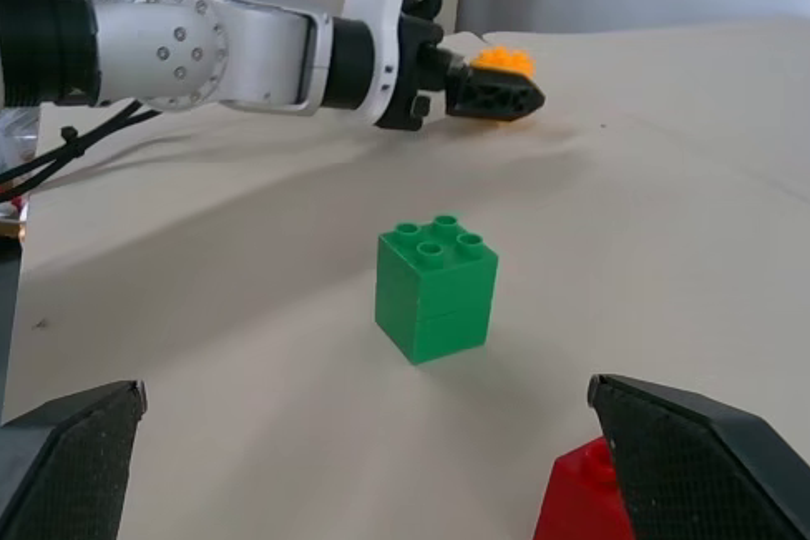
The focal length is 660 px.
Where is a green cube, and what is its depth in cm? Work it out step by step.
Position in the image: (437, 288)
Edges: (436, 216), (436, 358)
Size in the image = 358 - 216 = 142 px
Physical size: about 5.2 cm
Depth = focal length * physical size / size in the image = 660 * 5.2 / 142 = 24.2 cm
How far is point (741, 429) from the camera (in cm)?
7.5
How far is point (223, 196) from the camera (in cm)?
36.2
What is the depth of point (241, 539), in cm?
18.4
